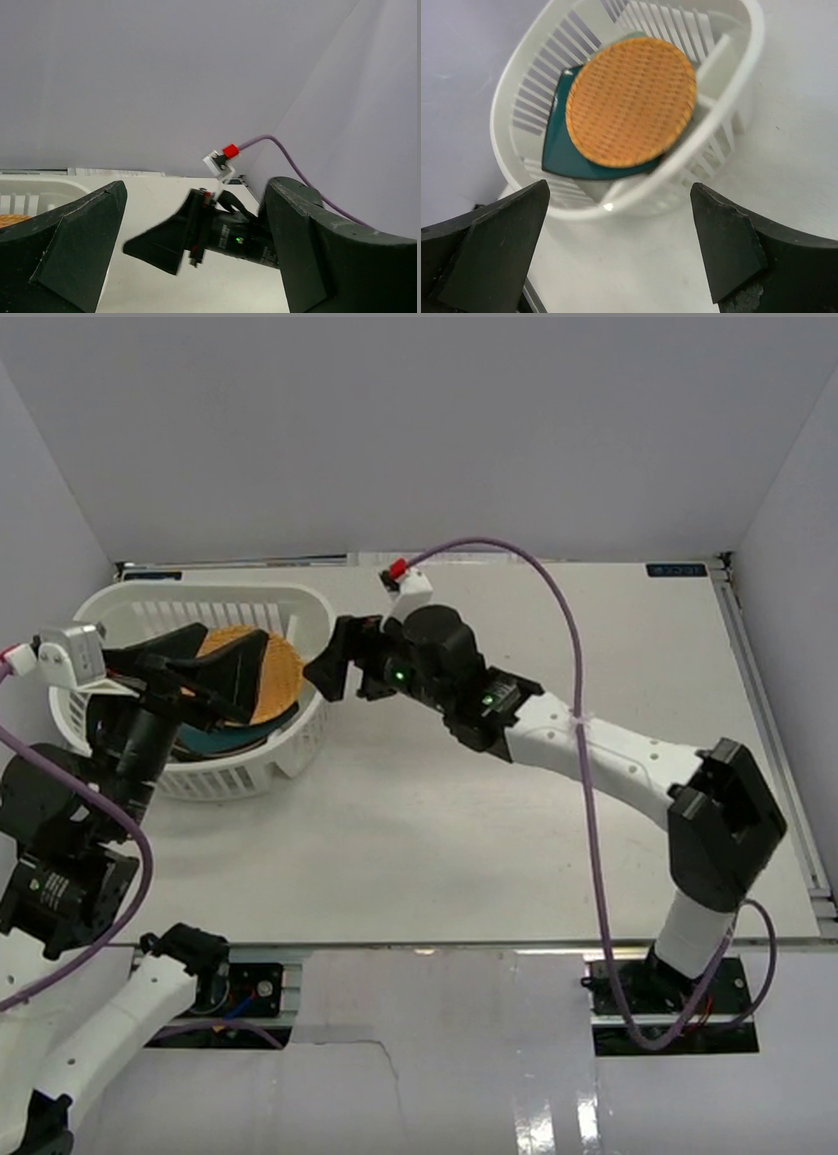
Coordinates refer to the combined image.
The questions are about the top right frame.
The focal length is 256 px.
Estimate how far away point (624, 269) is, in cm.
38.8
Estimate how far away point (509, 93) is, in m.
0.456
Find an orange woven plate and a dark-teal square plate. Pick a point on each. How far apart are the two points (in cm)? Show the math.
Orange woven plate: pixel (629, 101), depth ≈ 33.5 cm
Dark-teal square plate: pixel (560, 152), depth ≈ 35.6 cm
Difference in the image plane ≈ 11.7 cm
Depth difference = 35.6 - 33.5 = 2.1 cm
Straight-line distance = sqrt(difference in the image plane^2 + depth difference^2) = sqrt(11.7^2 + 2.1^2) = 11.9 cm
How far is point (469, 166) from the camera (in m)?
0.570
